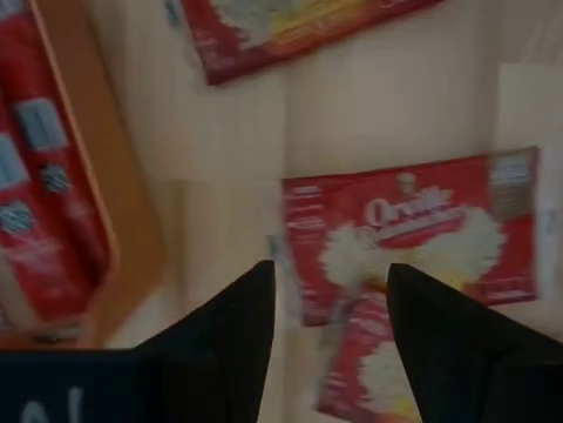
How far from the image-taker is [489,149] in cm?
24.9

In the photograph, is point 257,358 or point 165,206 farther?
point 165,206

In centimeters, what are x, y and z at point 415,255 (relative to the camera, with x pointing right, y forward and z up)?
(9.0, 25.0, -3.0)

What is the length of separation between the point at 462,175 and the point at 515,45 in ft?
0.306

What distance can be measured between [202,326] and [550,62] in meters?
0.281

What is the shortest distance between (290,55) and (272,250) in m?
0.134

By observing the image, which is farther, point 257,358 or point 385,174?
point 385,174

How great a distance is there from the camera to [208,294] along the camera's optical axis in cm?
28.4

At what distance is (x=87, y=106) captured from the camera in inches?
9.78

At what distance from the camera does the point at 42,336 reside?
253mm

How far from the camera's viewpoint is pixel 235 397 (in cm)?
6.4

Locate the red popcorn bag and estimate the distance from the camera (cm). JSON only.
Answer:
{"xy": [412, 240], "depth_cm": 24.8}

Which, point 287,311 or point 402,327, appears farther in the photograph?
point 287,311

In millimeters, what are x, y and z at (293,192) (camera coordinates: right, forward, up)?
(8, 253, 13)

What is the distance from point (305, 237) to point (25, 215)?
16.9 cm

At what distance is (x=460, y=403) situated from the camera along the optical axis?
66mm

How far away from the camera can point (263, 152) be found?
26.8 centimetres

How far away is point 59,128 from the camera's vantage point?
0.226 metres
